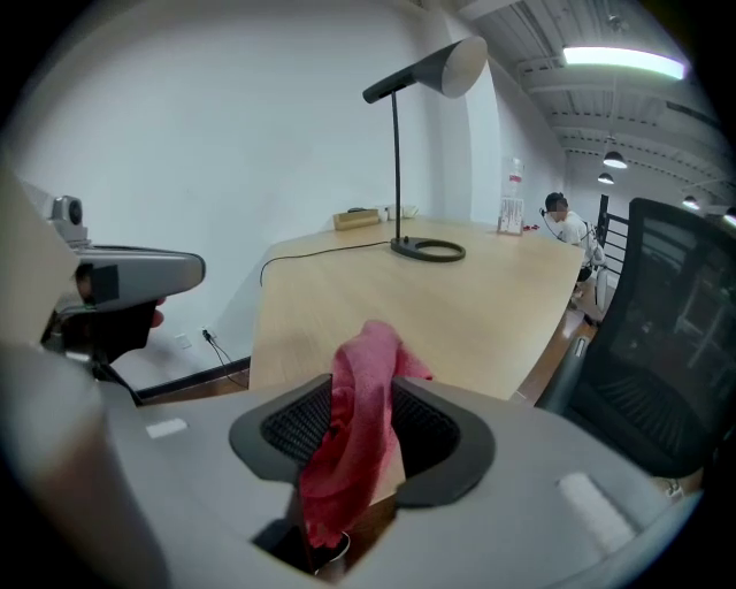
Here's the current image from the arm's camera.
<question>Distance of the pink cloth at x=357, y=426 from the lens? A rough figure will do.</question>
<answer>approximately 8 centimeters</answer>
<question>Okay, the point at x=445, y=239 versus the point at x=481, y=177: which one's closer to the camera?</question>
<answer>the point at x=445, y=239</answer>
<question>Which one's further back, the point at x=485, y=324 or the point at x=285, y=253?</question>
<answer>the point at x=285, y=253</answer>
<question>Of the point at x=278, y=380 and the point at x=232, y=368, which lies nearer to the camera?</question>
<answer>the point at x=278, y=380</answer>
